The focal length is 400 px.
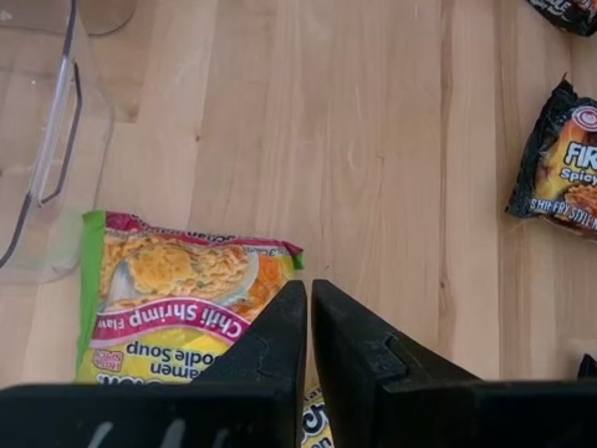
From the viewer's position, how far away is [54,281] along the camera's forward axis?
25.7 centimetres

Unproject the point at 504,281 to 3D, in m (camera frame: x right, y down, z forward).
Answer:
(0.154, 0.044, 0.309)

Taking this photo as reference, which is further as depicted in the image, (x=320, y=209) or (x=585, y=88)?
(x=585, y=88)

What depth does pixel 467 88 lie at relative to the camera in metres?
0.34

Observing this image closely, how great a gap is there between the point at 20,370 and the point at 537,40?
47.1cm

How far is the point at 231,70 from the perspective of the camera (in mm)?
305

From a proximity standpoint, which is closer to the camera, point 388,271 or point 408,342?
point 408,342

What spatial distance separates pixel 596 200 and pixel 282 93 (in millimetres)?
240

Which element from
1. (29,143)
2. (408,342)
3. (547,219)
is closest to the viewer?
(408,342)

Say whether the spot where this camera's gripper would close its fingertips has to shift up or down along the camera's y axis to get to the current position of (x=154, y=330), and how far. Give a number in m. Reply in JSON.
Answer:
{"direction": "down", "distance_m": 0.043}

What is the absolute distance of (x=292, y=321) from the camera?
0.08 m

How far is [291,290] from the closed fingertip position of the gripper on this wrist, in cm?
1.7

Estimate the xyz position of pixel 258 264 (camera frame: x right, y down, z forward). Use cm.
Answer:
(-2.5, 2.5, 24.9)

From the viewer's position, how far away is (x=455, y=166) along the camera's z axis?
1.051 ft

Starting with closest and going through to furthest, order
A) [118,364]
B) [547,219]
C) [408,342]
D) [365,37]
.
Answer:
[408,342] < [118,364] < [547,219] < [365,37]

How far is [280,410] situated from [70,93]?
318mm

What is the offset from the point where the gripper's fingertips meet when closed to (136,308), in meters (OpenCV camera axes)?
(-0.102, 0.030, 0.125)

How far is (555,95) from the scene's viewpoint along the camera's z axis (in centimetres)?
32.5

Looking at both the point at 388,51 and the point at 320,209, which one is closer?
the point at 320,209

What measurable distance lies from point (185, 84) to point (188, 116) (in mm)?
26

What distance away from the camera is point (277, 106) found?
12.02 inches

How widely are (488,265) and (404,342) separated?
10.64 inches

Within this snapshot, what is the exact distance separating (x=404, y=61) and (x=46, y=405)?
0.35 metres

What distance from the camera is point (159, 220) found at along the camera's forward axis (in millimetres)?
275

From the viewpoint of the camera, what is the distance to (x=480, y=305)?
30.2 cm

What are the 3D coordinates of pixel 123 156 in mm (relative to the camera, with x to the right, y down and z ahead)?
(-124, -48, 279)

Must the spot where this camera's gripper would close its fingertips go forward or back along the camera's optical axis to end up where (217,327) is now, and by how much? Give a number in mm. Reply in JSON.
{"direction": "forward", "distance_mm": 127}
